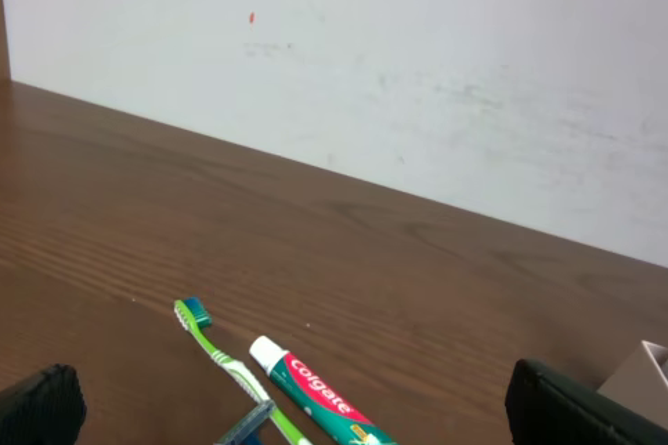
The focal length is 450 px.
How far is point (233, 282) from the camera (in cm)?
38.3
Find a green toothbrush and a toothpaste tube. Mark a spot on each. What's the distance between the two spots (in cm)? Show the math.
Green toothbrush: pixel (190, 310), depth ~ 33.0 cm
Toothpaste tube: pixel (353, 433), depth ~ 26.4 cm
Difference across the image ~ 12.5 cm
Depth difference = 33.0 - 26.4 = 6.6 cm
Distance = sqrt(difference across the image**2 + depth difference**2) = sqrt(12.5**2 + 6.6**2) = 14.1 cm
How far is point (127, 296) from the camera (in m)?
0.35
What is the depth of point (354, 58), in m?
0.55
